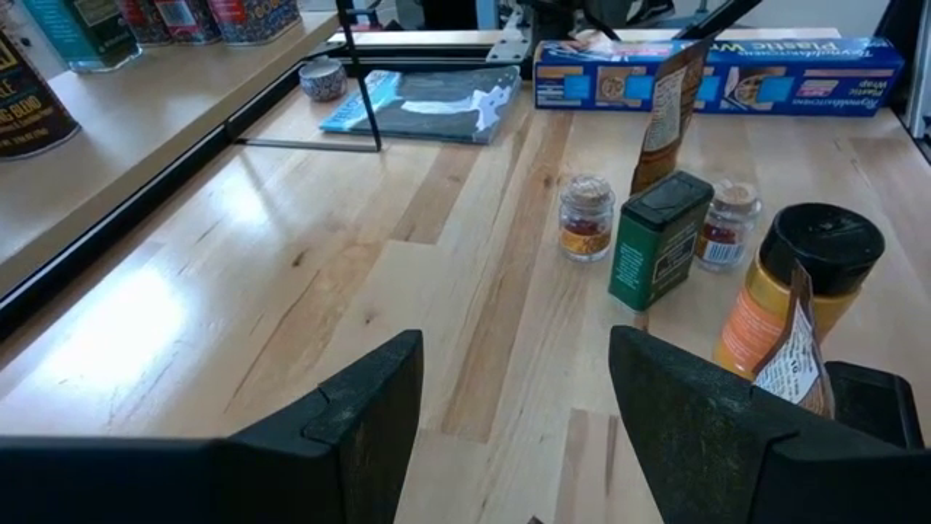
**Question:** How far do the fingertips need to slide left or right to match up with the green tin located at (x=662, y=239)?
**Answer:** 107 mm right

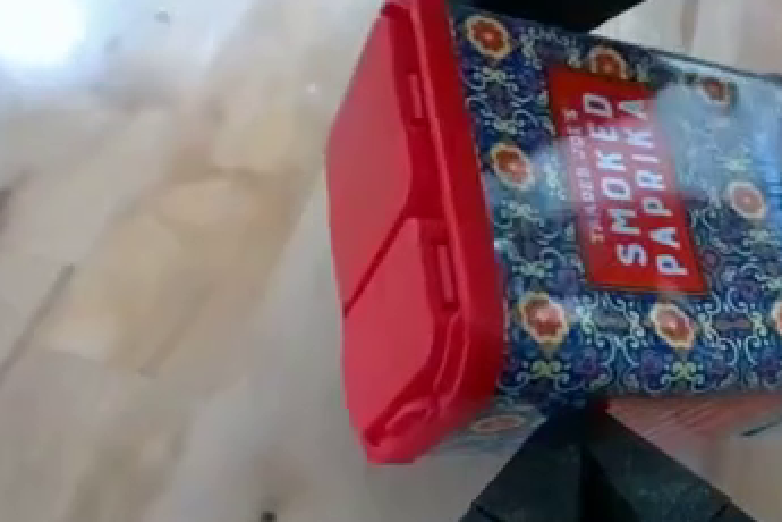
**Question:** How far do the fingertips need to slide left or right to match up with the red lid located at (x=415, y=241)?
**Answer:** 22 mm left

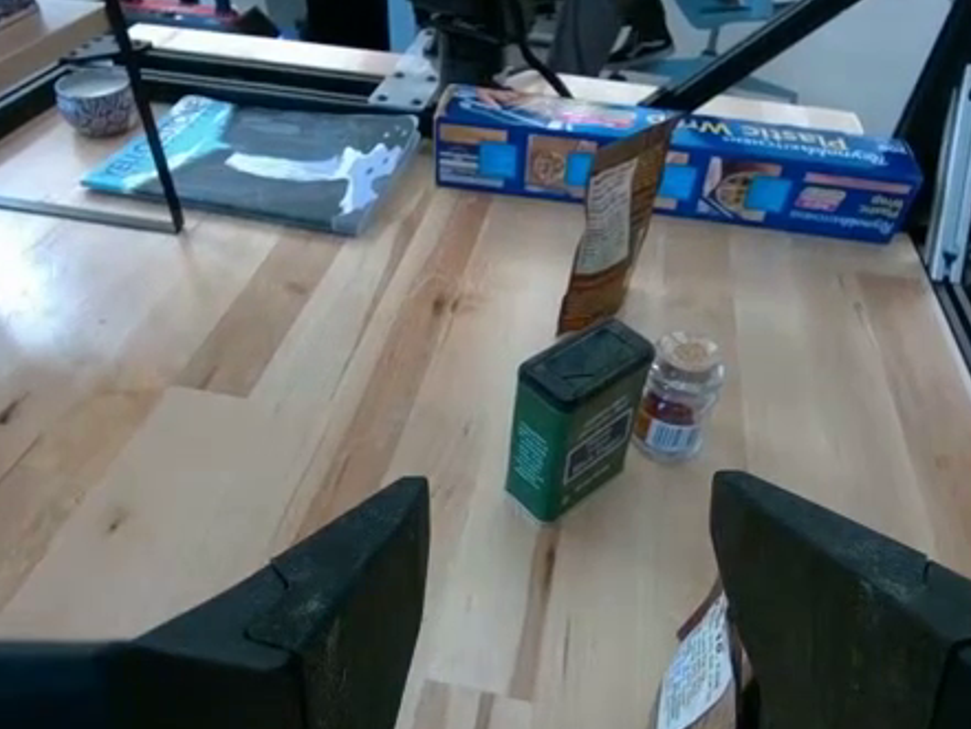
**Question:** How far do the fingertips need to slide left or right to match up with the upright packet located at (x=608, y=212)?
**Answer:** 49 mm right

